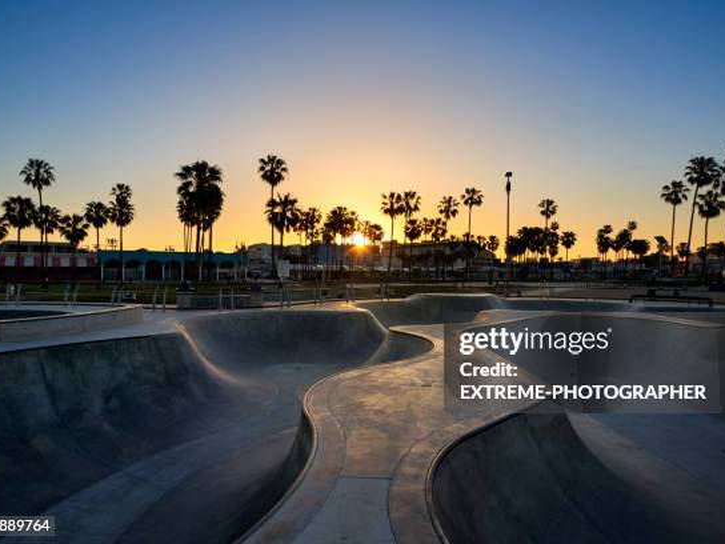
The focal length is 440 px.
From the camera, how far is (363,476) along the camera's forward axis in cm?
560

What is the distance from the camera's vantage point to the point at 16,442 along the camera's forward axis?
924 cm

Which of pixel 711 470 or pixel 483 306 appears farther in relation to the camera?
pixel 483 306

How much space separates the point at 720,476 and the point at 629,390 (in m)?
7.17

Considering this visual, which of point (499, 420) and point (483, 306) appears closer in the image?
point (499, 420)

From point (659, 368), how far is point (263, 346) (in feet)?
53.9

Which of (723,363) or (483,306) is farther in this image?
(483,306)

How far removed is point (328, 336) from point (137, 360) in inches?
368

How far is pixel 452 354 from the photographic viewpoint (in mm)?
13831

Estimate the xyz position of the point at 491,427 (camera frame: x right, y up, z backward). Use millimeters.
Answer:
(2165, -2615, -7323)

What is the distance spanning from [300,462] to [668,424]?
42.6 feet

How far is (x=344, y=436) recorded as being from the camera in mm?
6970

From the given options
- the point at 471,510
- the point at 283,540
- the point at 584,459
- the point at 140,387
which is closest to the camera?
the point at 283,540

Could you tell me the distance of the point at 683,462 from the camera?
11.2 metres

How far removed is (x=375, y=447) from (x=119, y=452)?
24.2 ft

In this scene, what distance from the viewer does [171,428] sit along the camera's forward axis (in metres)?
12.0

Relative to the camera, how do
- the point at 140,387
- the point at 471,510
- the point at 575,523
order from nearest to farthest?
the point at 471,510
the point at 575,523
the point at 140,387

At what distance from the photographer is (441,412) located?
8.21m

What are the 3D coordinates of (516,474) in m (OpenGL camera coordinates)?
(2.60, -3.41, -7.33)

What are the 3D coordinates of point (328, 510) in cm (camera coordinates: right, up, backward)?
(-37, -262, -482)

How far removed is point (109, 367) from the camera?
12.7m

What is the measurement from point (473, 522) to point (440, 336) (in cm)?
1206

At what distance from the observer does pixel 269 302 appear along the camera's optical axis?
27910 mm
